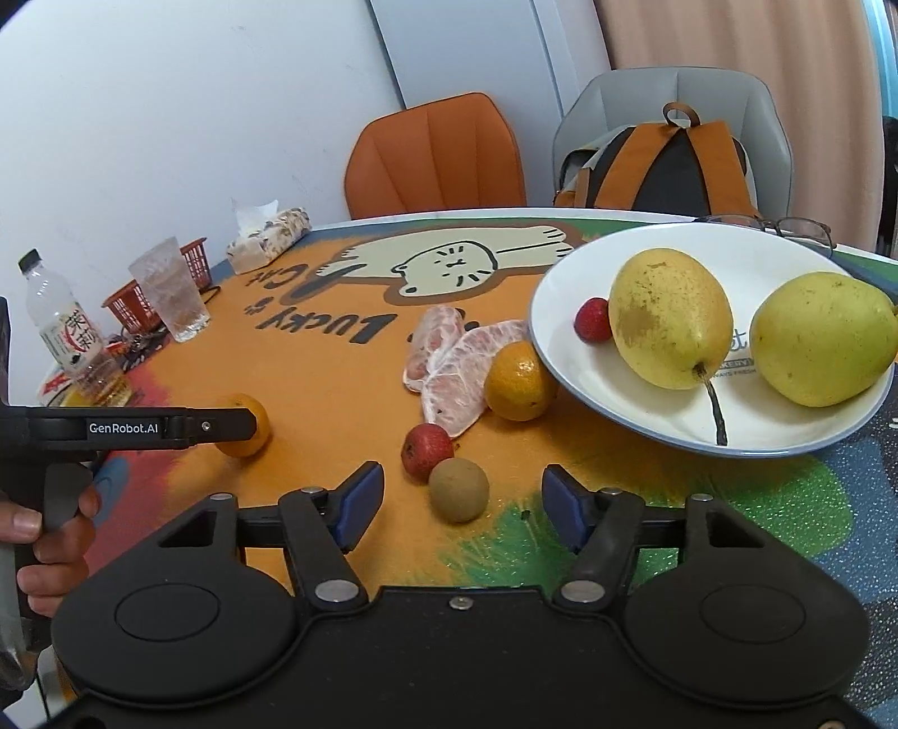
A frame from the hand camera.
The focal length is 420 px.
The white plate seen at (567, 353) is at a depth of 20.5 cm.
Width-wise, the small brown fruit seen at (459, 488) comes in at 2.6 cm.
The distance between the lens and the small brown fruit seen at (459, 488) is 16.5 cm.
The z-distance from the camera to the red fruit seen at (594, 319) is 21.9 cm.
